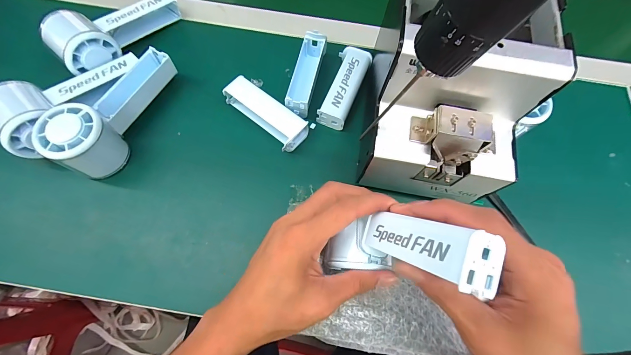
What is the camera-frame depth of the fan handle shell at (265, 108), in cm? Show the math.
Opposite edges: (231, 81), (301, 143)
True span across the line of sight ≈ 10.6 cm
Apparent span = √((301 − 231)² + (143 − 81)²) = 94 px
Focal length ≈ 290 px
Distance = focal length × true span ÷ apparent span = 290 × 10.6 ÷ 94 = 32.7 cm
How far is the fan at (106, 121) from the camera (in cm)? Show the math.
Opposite edges: (38, 152), (176, 68)
True span across the line of sight ≈ 16.8 cm
Apparent span = √((176 − 38)² + (152 − 68)²) = 162 px
Distance = focal length × true span ÷ apparent span = 290 × 16.8 ÷ 162 = 30.1 cm
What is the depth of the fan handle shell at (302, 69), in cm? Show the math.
Opposite edges: (317, 31), (294, 113)
True span across the line of sight ≈ 10.2 cm
Apparent span = √((317 − 294)² + (113 − 31)²) = 85 px
Distance = focal length × true span ÷ apparent span = 290 × 10.2 ÷ 85 = 34.8 cm
